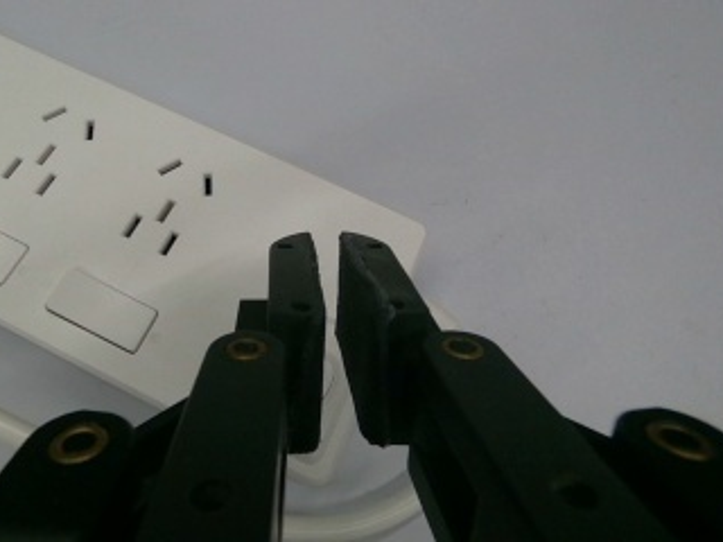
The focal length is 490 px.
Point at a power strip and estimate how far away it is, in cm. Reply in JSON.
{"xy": [89, 217], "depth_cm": 15.0}
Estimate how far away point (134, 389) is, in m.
0.13
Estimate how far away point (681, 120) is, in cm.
21.2
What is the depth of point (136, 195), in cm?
15.4
